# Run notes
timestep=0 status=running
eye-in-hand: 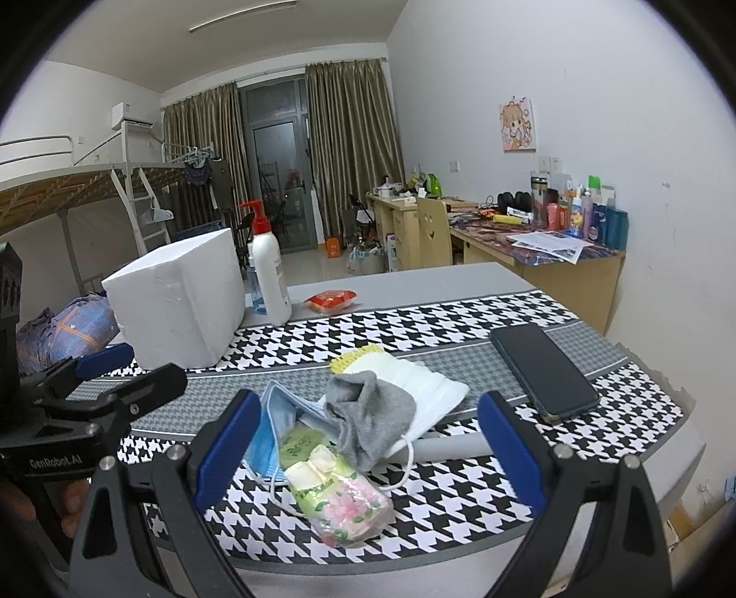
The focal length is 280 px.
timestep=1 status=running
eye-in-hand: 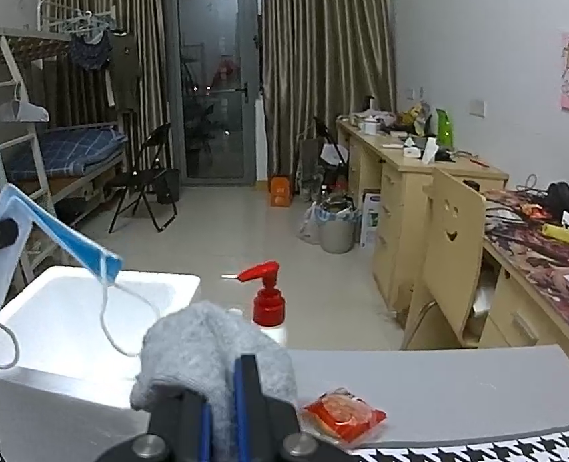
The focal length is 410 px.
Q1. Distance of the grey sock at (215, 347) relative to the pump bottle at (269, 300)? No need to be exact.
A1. approximately 22 cm

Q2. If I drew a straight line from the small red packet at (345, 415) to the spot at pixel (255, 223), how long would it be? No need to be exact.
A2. approximately 273 cm

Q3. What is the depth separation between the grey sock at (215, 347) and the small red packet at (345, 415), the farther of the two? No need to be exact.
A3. approximately 28 cm

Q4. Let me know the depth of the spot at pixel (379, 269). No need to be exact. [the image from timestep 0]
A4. approximately 267 cm

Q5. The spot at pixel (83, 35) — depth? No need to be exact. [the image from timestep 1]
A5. approximately 244 cm

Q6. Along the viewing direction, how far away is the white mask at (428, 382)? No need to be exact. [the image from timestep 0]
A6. approximately 26 cm

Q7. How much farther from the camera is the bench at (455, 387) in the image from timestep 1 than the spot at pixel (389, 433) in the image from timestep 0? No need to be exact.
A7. 28 cm

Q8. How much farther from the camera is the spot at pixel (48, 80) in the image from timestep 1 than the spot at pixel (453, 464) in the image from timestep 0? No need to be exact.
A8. 320 cm

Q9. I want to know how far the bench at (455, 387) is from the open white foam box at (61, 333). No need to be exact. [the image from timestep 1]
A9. approximately 48 cm

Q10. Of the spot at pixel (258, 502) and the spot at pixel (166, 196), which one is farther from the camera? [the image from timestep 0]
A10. the spot at pixel (166, 196)

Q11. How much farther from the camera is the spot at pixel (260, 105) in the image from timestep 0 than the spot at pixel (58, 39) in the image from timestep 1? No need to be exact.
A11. 76 cm

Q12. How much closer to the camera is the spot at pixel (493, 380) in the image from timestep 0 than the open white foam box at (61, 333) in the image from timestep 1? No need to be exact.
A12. 9 cm

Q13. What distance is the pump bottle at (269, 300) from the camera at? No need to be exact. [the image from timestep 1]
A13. approximately 33 cm

